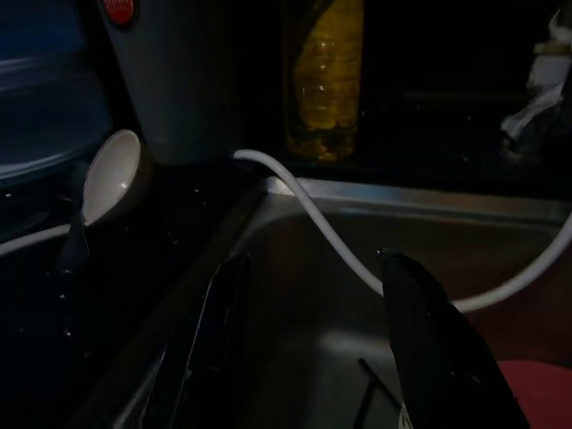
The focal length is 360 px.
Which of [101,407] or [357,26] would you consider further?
[357,26]

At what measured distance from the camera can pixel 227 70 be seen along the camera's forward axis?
14.17 inches

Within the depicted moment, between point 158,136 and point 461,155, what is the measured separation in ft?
1.018

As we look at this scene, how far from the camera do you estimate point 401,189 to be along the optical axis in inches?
13.90

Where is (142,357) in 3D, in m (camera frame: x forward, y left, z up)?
(0.213, 0.084, -0.089)

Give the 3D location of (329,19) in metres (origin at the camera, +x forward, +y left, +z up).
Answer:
(0.339, -0.042, 0.176)

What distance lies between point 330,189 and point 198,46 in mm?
182

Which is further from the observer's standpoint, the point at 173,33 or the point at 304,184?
the point at 304,184

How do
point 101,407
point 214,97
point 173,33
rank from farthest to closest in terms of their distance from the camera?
1. point 214,97
2. point 173,33
3. point 101,407

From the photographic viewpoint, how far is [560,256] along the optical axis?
319 mm

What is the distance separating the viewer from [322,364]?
0.411 meters

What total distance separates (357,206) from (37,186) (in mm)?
326

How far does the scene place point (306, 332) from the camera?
0.419m

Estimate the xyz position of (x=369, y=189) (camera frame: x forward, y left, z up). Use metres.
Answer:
(0.361, -0.084, 0.018)

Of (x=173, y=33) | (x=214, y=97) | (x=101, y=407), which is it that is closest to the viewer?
(x=101, y=407)

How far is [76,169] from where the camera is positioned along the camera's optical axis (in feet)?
1.243

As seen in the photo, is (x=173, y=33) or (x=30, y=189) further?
(x=30, y=189)

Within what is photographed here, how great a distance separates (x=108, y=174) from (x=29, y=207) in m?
0.093

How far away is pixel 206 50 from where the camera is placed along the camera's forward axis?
335 mm

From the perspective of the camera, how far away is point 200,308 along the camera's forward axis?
0.267ft

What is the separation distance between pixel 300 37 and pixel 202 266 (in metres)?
0.241

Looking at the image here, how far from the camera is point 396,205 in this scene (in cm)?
35.1

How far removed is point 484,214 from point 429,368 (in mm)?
303
